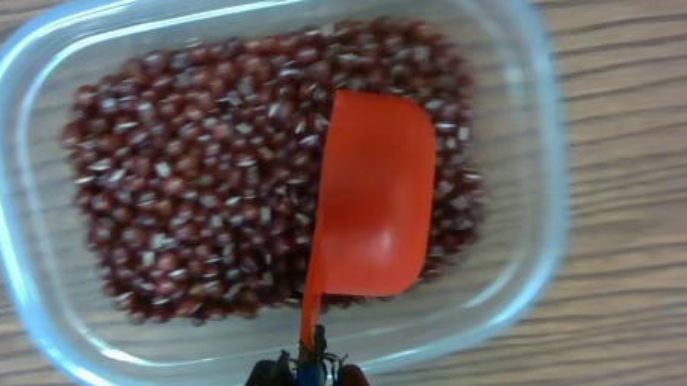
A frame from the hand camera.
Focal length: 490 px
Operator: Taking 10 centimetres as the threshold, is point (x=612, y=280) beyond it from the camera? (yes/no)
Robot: Yes
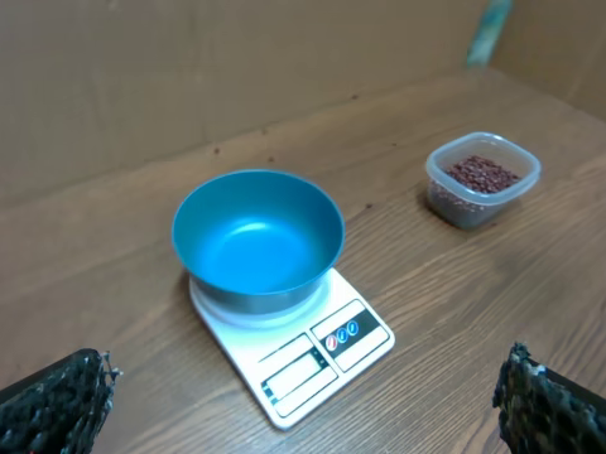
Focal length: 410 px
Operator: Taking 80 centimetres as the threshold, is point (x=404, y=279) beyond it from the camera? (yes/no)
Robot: No
